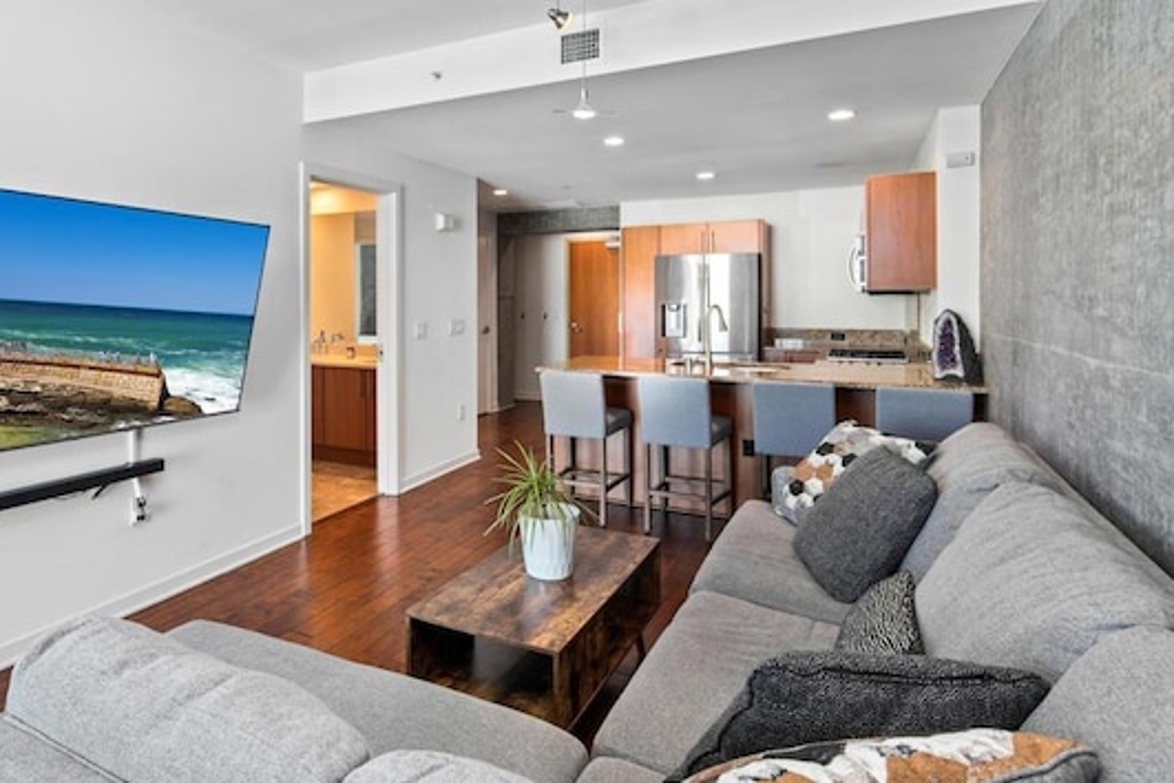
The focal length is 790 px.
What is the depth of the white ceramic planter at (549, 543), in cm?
256.8
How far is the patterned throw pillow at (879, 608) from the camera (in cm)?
178.1
